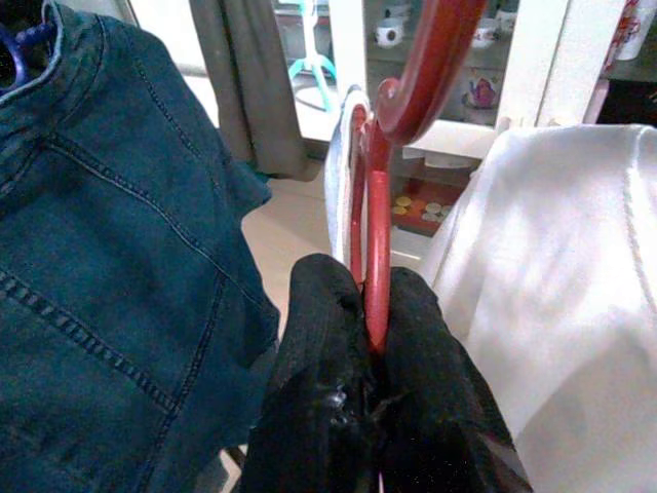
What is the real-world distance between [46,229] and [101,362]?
0.293 ft

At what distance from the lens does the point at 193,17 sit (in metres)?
1.14

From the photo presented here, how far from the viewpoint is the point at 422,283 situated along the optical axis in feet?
0.28

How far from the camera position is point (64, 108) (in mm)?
238

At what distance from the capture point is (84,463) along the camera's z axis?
250 millimetres

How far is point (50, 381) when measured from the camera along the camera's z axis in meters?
0.23

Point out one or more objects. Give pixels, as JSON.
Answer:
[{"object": "red hanger", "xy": [376, 220]}]

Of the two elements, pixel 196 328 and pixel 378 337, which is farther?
pixel 196 328

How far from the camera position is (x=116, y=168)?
28.1cm

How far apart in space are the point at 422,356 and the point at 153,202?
29.0 cm

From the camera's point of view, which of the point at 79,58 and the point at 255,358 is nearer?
the point at 79,58

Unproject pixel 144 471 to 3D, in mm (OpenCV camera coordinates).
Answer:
(-130, 163, 291)

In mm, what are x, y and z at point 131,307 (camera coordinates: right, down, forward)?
(-137, 47, 287)

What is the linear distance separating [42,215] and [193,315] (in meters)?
0.14

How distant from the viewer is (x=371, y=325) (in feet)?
0.24

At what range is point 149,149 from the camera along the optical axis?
1.021 ft

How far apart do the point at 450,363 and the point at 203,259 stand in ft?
1.07

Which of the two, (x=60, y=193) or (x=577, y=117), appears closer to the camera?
(x=60, y=193)
